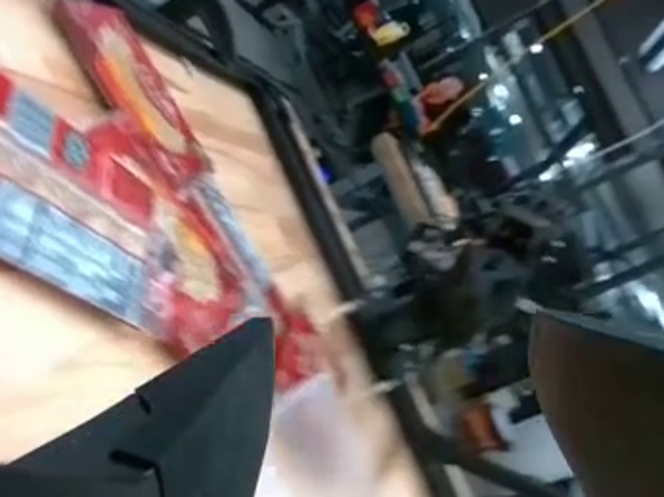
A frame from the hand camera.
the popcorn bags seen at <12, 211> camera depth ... 32 centimetres
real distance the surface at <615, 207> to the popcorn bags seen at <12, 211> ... 497 centimetres
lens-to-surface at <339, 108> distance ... 524 centimetres
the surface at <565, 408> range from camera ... 9 centimetres
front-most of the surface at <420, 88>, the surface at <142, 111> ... the surface at <142, 111>
